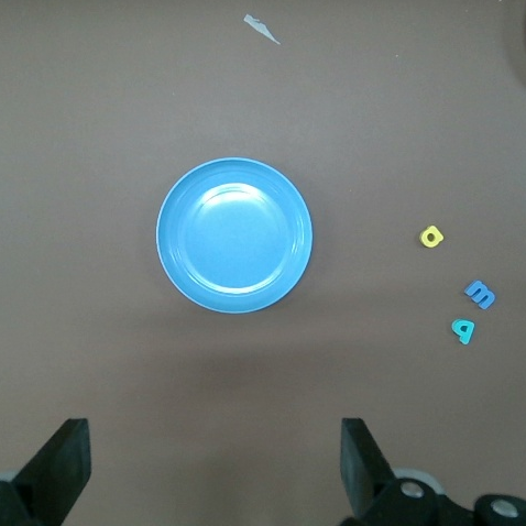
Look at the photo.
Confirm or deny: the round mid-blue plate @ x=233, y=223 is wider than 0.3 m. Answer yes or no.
no
